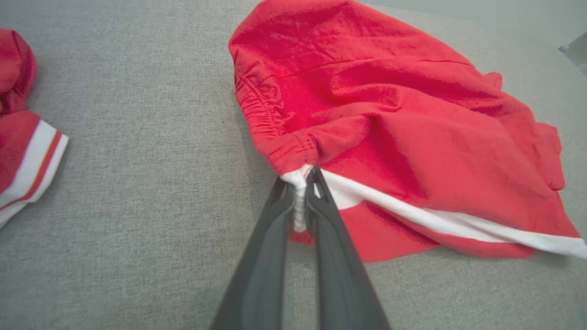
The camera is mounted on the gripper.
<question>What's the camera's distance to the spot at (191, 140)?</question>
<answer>0.166 m</answer>
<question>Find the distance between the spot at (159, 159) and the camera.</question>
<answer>0.155 m</answer>
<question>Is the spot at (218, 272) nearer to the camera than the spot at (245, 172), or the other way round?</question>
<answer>the spot at (218, 272)</answer>
